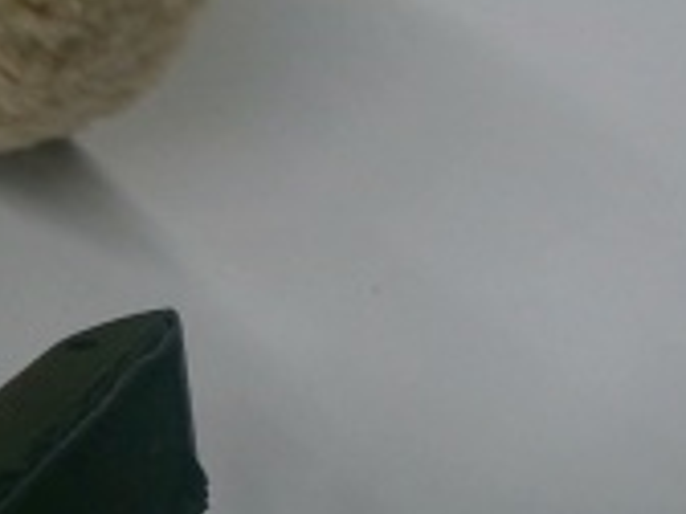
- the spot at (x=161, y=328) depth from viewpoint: 9 cm
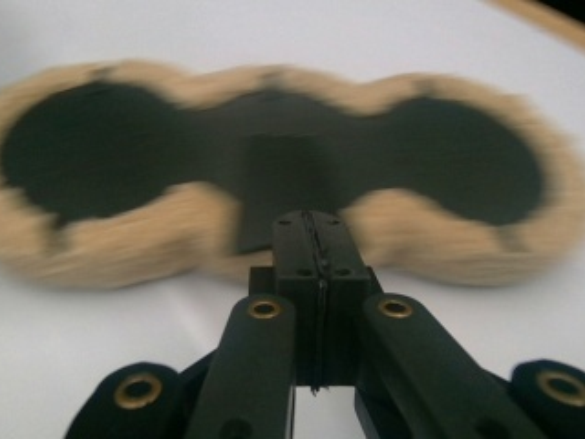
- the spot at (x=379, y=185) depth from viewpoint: 18 cm
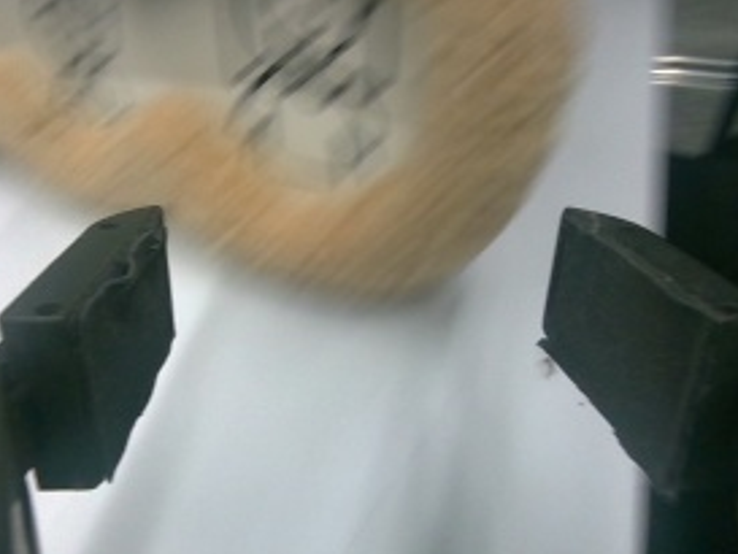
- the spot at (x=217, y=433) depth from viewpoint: 16 cm
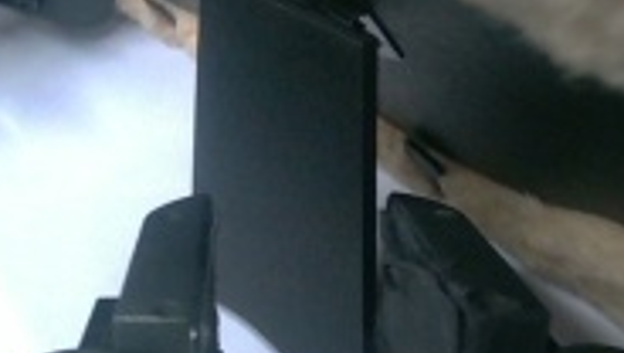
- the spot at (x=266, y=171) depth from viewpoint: 13 cm
